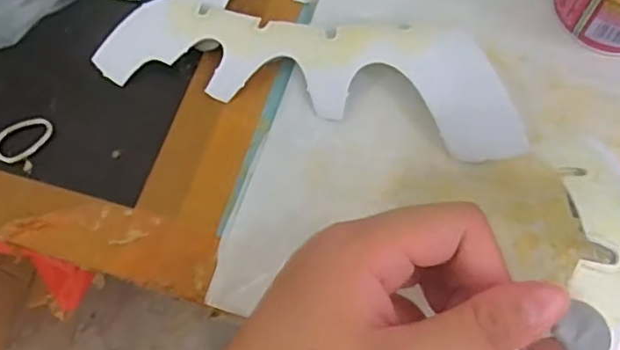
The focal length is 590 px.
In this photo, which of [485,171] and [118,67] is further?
[118,67]

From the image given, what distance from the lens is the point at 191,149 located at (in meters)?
0.303

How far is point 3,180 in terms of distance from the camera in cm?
29.9

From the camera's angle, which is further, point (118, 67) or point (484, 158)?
point (118, 67)

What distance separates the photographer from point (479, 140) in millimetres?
284

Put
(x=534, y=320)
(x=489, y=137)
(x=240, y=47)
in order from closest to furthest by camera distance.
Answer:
(x=534, y=320) < (x=489, y=137) < (x=240, y=47)

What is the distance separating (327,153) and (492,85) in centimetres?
8.7

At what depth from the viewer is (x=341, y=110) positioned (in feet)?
0.985

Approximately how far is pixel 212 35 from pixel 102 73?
0.200ft

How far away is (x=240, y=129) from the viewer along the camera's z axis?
30.5cm

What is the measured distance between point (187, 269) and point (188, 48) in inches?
4.53

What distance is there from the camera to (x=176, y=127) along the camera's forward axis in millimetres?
308

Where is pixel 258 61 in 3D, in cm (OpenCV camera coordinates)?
(-2.7, -5.9, 31.0)

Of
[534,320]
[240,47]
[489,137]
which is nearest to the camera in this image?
[534,320]

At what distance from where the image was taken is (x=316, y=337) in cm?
17.3

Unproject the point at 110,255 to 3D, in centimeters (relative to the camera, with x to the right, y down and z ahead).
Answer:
(-9.3, 3.8, 28.2)

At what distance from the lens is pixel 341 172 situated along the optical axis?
0.955 feet

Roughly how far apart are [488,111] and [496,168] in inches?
1.10

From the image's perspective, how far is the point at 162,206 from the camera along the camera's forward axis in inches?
11.45

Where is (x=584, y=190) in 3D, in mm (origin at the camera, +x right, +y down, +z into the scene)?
(97, 5, 205)

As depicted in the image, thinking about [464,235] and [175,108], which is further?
[175,108]

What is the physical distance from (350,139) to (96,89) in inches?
5.32
